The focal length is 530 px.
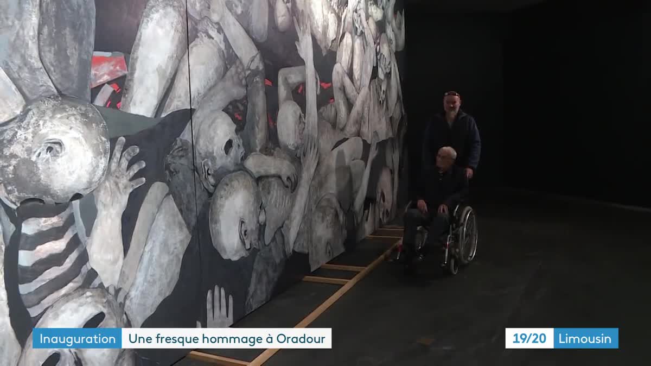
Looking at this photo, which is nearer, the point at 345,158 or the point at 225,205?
the point at 225,205

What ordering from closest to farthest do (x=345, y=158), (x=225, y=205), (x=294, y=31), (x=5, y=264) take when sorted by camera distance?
1. (x=5, y=264)
2. (x=225, y=205)
3. (x=294, y=31)
4. (x=345, y=158)

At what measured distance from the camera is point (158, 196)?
2.44 metres

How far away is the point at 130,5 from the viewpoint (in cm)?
228

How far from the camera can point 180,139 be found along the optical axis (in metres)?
2.57

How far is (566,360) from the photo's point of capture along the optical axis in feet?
8.60

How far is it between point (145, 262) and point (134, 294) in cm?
14

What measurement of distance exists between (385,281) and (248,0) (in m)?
2.17

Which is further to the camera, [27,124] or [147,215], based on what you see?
[147,215]

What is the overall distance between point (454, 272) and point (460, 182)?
683 millimetres

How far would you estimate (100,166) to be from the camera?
212cm

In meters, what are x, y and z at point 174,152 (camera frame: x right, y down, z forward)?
(-0.72, -0.14, 2.53)

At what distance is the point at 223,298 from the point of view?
2.95m

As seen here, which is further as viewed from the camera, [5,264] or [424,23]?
[424,23]

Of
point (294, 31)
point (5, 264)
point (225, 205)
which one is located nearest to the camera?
point (5, 264)

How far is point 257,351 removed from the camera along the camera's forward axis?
108 inches

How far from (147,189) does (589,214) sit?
5.58 metres

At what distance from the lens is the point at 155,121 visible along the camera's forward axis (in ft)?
7.88

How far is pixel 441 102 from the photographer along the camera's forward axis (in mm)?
8484

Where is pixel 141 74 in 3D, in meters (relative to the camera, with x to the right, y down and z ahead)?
(-0.79, -0.47, 2.31)

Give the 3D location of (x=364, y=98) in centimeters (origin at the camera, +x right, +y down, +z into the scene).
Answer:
(38, -82, 512)

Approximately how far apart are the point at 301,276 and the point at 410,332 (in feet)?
3.79

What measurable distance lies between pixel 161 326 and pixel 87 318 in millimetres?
448
